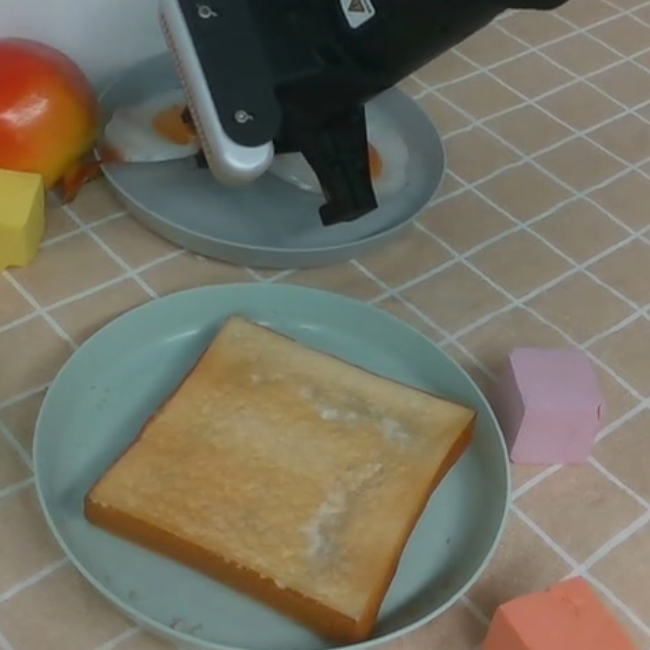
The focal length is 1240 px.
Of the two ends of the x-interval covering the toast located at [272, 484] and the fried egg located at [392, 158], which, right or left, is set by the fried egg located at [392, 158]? right
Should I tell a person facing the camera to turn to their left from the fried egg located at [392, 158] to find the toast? no
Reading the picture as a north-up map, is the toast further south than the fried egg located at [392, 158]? yes
